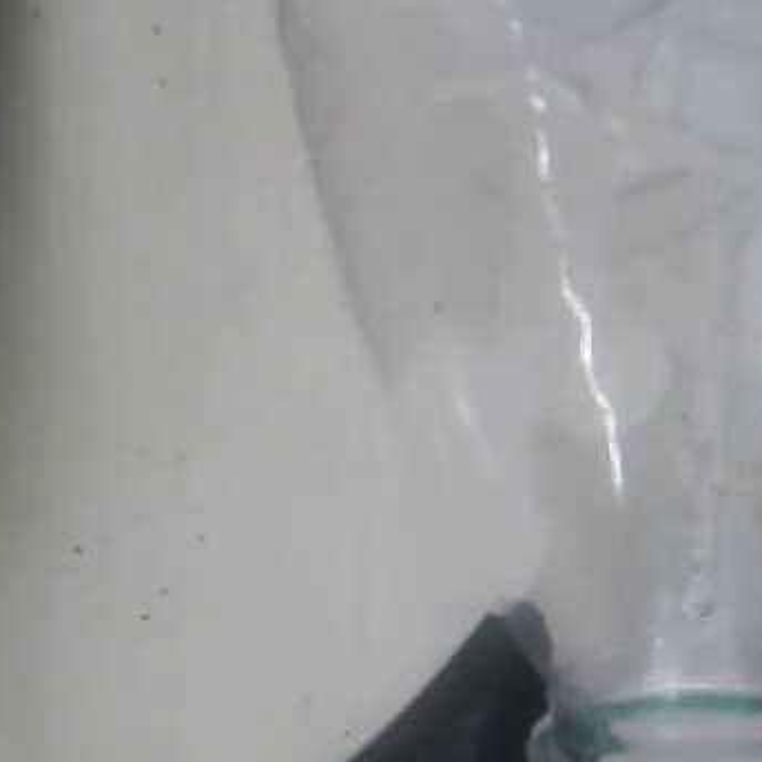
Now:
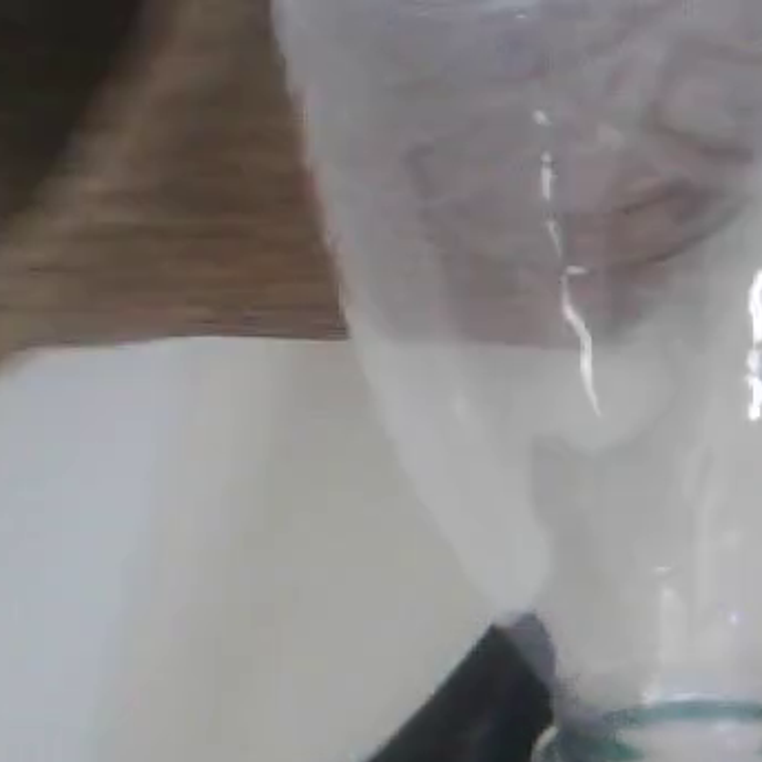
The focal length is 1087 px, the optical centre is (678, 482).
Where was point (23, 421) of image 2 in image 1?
out of view
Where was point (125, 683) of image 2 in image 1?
out of view
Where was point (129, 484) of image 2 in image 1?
out of view
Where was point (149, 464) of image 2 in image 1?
out of view
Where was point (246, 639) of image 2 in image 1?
out of view
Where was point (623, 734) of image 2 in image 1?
moved
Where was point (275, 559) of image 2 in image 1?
out of view
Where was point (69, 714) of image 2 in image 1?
out of view
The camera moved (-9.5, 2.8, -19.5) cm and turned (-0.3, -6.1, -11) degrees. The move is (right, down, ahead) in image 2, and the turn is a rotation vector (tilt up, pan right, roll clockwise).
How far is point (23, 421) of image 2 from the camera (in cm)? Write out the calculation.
Match in image 1: out of view, so can't triangulate
Depth ≈ 52.7 cm
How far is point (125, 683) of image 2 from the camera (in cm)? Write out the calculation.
Match in image 1: out of view, so can't triangulate
Depth ≈ 56.6 cm
